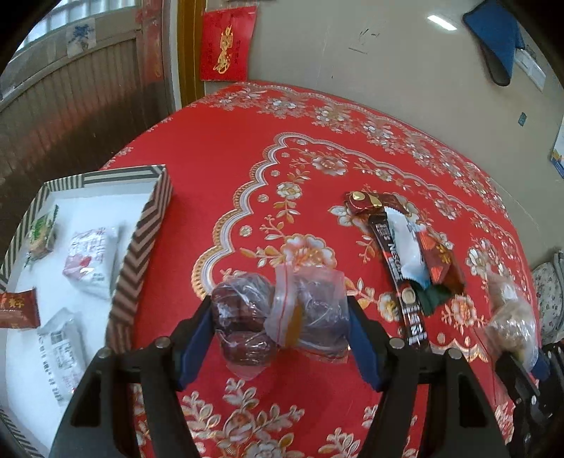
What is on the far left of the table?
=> A box with striped edges, holding small packets
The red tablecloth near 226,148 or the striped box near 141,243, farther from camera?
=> The red tablecloth
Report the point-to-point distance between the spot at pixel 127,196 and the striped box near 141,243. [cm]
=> 9.5cm
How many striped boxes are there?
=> There is one striped box.
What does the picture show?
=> Black robot grippers hold a clear plastic-wrapped item over a table with a red floral tablecloth, with a striped-edged box of small packets on the left and more wrapped items on the right.
